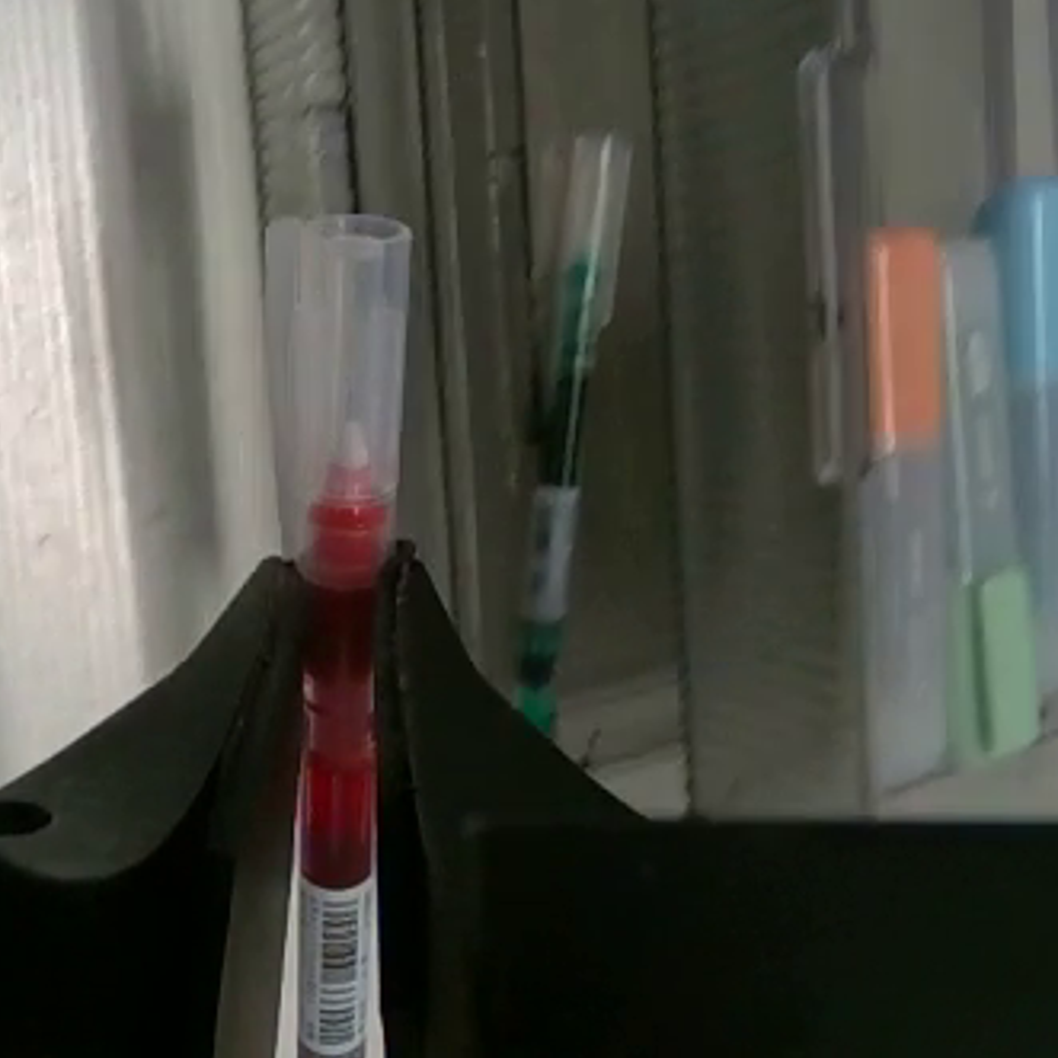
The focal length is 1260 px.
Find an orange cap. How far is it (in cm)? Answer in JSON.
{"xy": [902, 257], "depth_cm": 25.3}
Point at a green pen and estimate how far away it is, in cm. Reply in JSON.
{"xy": [599, 177], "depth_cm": 29.0}
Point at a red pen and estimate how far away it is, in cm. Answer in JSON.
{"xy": [337, 270], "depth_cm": 13.4}
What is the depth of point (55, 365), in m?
0.308
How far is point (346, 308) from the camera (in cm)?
13.5
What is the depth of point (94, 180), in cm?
31.0
